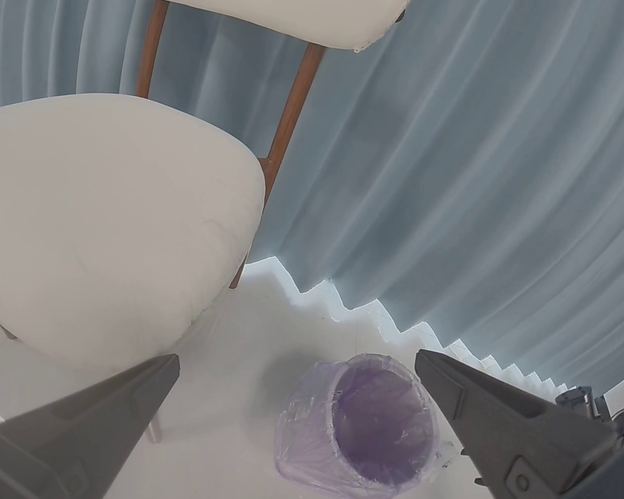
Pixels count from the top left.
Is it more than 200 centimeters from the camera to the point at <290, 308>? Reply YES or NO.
NO.
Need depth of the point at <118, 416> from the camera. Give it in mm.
About 53 millimeters.
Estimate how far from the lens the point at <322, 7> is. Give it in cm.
About 21.6 centimeters.
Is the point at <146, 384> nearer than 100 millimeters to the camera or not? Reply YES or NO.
YES.
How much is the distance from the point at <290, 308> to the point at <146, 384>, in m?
About 0.672 meters.
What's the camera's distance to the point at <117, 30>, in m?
About 0.358 meters.
